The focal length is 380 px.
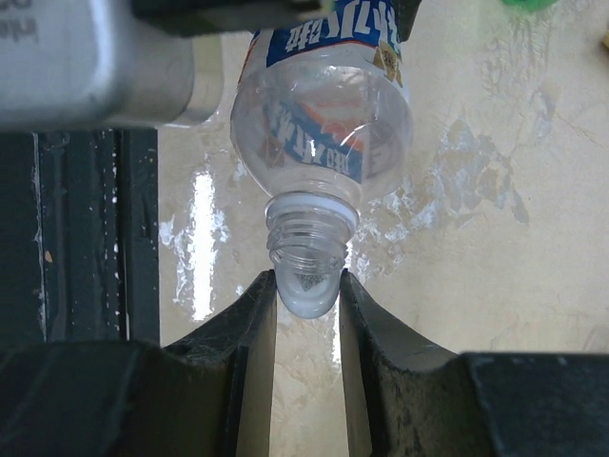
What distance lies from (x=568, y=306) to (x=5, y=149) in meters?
0.524

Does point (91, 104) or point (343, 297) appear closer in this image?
point (91, 104)

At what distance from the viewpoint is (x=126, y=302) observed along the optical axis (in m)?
0.332

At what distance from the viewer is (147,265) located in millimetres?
331

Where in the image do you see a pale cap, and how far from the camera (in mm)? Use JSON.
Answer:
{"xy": [304, 299], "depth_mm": 145}

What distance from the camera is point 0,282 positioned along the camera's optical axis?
1.028 ft

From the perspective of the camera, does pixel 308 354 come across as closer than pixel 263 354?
No

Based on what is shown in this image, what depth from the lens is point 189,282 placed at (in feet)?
1.096

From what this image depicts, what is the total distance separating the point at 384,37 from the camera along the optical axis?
13.0cm

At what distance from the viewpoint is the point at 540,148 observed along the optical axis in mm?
343

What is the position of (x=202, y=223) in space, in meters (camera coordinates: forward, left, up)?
(0.330, 0.097, 0.010)

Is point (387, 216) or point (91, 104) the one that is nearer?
point (91, 104)

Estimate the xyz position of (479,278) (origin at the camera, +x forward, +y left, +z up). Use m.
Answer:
(0.351, -0.157, -0.042)

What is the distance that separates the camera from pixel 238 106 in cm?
13.2

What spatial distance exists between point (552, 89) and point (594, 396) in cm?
39.2

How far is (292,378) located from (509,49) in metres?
0.358

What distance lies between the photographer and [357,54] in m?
0.123

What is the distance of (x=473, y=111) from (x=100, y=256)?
13.95 inches
